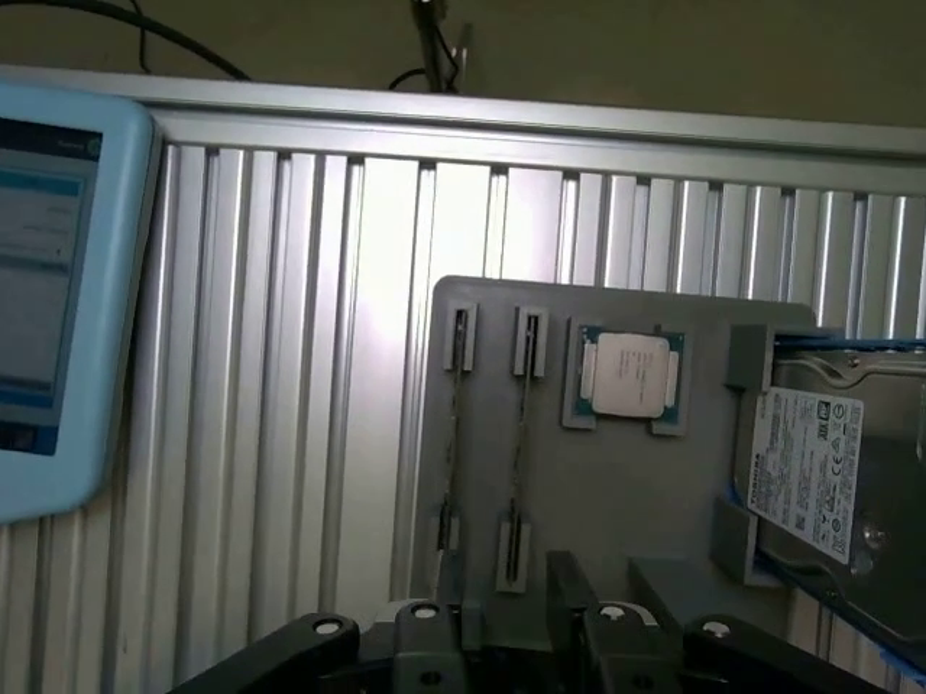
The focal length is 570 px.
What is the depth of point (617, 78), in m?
1.165
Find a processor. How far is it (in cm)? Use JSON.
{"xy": [628, 376], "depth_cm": 29.3}
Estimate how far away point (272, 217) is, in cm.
31.5
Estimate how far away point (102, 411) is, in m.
0.282
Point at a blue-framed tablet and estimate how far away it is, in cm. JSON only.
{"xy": [42, 273], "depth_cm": 28.4}
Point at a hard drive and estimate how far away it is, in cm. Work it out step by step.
Location: (825, 477)
Endpoints: (829, 341), (829, 607)
Apparent size = 607 - 341 = 266 px
Physical size: about 10.8 cm
Depth = focal length * physical size / apparent size = 570 * 10.8 / 266 = 23.1 cm
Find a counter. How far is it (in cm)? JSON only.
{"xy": [288, 363], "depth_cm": 31.6}
